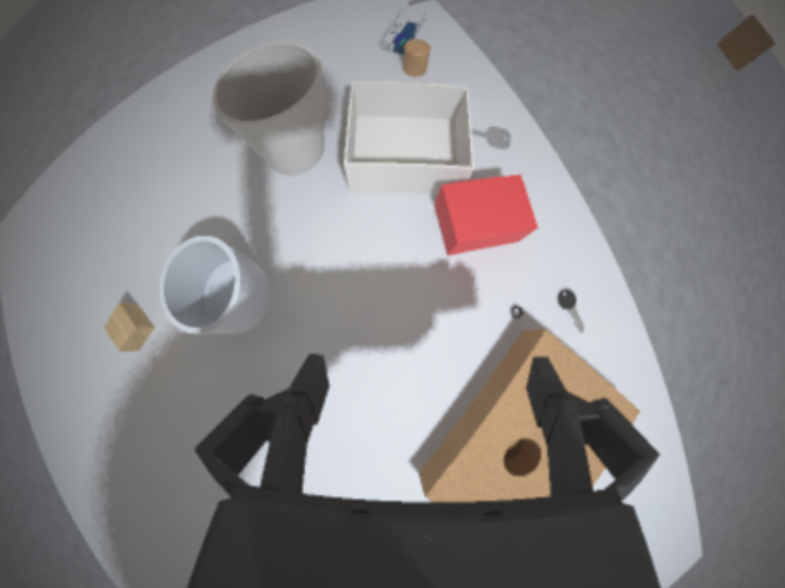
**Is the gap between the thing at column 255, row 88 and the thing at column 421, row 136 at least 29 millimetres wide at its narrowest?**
No.

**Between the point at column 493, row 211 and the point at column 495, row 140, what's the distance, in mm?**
99 millimetres.

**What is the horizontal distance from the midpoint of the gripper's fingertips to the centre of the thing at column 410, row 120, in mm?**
176 millimetres.

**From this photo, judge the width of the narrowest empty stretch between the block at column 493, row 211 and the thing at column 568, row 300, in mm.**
57 millimetres.

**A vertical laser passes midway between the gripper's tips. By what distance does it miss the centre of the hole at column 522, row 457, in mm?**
108 millimetres.

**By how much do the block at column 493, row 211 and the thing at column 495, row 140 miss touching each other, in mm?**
47 millimetres.

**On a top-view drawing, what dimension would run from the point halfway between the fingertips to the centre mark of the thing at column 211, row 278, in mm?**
152 millimetres.

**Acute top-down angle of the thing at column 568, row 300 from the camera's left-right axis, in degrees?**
54°.

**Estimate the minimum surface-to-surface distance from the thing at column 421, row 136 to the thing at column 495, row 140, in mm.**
6 millimetres.

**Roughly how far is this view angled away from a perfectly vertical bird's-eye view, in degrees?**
7°.

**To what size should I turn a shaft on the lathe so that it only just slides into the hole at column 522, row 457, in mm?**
30 millimetres.

